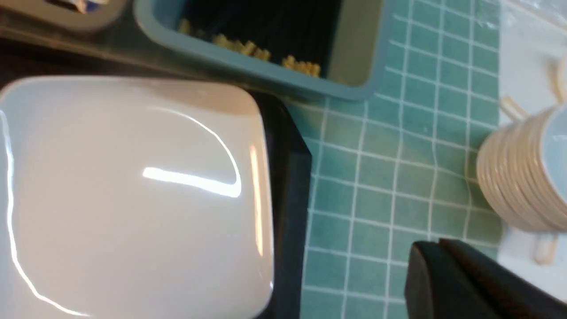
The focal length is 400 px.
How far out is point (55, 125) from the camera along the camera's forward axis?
357 millimetres

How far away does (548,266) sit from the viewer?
0.494 m

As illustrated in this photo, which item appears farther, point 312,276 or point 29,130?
point 312,276

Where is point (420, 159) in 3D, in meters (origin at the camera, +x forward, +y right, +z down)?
(0.481, 0.154, -0.009)

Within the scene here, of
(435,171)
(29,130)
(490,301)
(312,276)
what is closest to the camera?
(490,301)

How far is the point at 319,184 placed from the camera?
0.437 m

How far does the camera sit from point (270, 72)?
0.351 metres

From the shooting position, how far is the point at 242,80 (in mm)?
422

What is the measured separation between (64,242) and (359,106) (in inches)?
13.09

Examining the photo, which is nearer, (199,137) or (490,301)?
(490,301)

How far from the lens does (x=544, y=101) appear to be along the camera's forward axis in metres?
0.561

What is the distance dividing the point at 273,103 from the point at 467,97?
0.872 feet

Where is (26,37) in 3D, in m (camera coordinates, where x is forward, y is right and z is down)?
(0.383, -0.252, -0.123)

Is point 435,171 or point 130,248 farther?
point 435,171

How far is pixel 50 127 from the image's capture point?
0.355 metres

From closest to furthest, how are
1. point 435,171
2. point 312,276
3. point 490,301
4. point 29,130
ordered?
point 490,301 → point 29,130 → point 312,276 → point 435,171

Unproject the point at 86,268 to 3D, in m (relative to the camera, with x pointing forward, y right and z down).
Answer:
(0.344, -0.174, 0.087)

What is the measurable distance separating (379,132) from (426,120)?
70 mm

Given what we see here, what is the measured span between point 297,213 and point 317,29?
0.217 meters

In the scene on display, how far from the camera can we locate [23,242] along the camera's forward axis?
1.083 feet

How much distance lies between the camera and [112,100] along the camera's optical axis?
1.242ft

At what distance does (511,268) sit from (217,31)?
432 mm

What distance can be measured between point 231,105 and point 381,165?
0.184 metres
